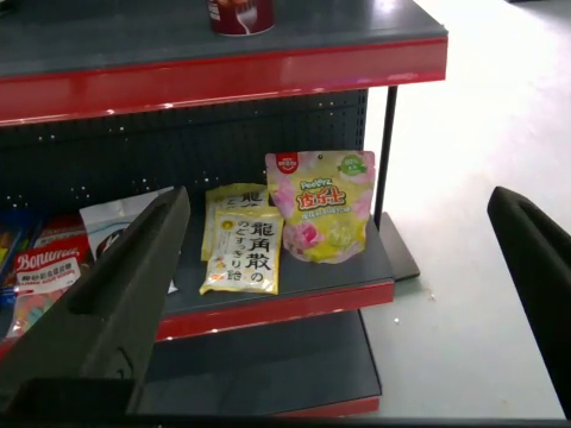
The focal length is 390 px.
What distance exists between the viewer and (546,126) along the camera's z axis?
185.9 cm

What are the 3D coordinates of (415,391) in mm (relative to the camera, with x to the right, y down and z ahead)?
(363, 494, 1074)

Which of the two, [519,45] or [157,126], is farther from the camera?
[519,45]

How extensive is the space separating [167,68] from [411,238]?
125.8 centimetres

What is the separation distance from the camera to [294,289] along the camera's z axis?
26.64 inches

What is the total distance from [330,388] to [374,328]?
0.309 metres

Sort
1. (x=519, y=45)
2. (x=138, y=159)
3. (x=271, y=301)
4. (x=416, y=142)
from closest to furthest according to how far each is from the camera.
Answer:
(x=271, y=301) < (x=138, y=159) < (x=416, y=142) < (x=519, y=45)

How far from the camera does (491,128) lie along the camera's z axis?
6.108 feet

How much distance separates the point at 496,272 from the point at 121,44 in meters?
1.344

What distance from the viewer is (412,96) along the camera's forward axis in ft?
6.797

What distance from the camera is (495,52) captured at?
2338mm

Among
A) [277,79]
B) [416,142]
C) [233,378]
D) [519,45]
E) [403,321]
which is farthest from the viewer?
[519,45]

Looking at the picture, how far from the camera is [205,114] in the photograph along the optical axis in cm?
75.2

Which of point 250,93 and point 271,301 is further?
point 271,301

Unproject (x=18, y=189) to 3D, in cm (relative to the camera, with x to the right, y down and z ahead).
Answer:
(-52.2, -4.8, 80.5)

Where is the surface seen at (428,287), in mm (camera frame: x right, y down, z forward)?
(484, 247, 1302)

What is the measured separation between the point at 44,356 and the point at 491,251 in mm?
1537

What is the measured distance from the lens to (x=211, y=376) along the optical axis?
0.997 meters

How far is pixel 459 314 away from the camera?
122.8cm

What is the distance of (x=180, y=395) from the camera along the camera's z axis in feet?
3.191

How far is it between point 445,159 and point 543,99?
0.784 metres

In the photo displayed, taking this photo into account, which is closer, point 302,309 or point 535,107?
point 302,309

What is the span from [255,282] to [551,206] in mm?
1422
